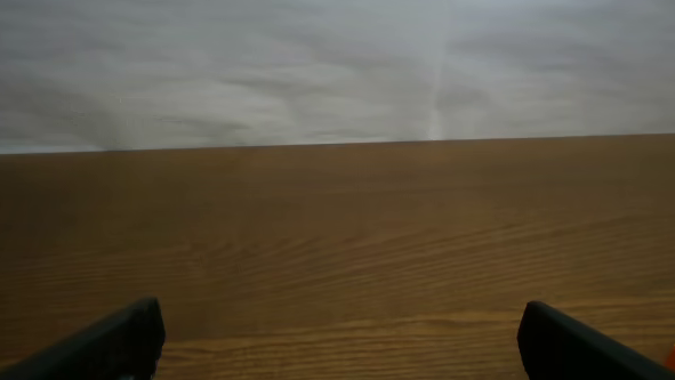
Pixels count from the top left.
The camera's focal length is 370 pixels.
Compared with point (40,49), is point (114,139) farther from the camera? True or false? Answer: True.
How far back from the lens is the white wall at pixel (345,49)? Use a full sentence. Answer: The white wall at pixel (345,49) lies at roughly 57.7cm from the camera.
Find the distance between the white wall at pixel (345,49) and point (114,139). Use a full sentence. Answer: The estimated distance from point (114,139) to the white wall at pixel (345,49) is 40.0cm.
